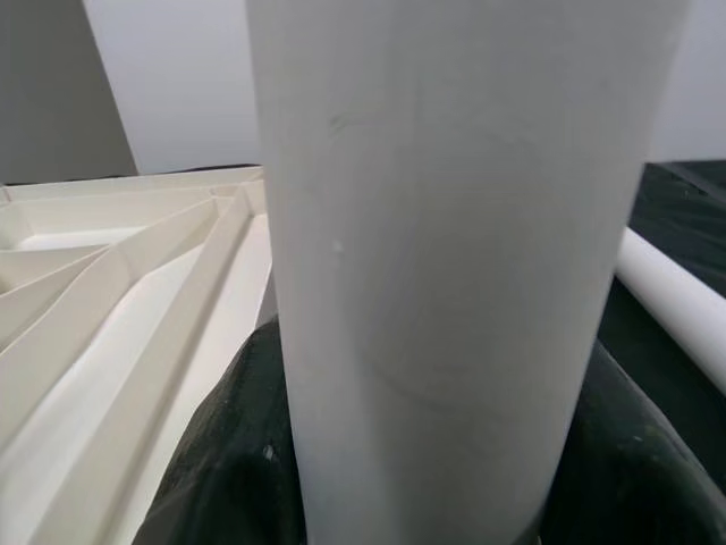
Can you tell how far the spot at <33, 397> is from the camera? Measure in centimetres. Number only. 21.5
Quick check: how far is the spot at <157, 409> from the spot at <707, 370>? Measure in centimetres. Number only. 23.7
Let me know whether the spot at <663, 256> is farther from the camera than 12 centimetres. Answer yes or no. yes
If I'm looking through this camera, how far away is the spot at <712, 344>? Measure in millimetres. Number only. 197
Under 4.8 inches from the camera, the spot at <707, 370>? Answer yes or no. no
